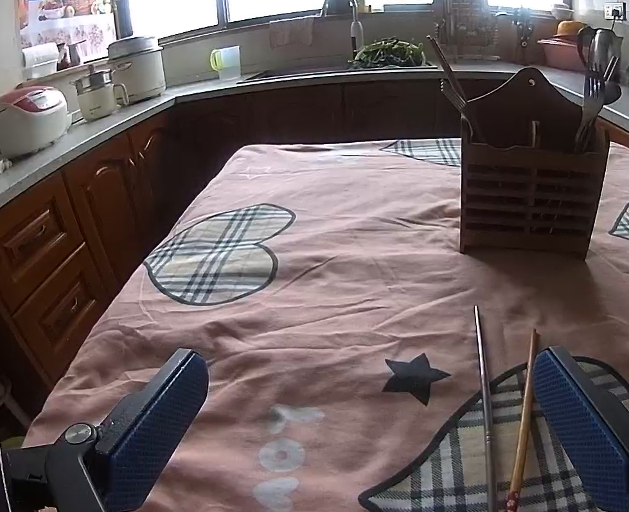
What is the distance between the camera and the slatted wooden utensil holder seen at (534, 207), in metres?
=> About 0.340 m.
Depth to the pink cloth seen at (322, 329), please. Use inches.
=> About 12.4 in.
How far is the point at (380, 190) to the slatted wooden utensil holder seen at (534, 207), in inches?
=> About 9.2 in.
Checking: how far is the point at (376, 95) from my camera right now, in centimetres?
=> About 139.1 cm.
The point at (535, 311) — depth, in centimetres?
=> About 29.5 cm.
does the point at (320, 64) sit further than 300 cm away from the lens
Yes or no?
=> No.
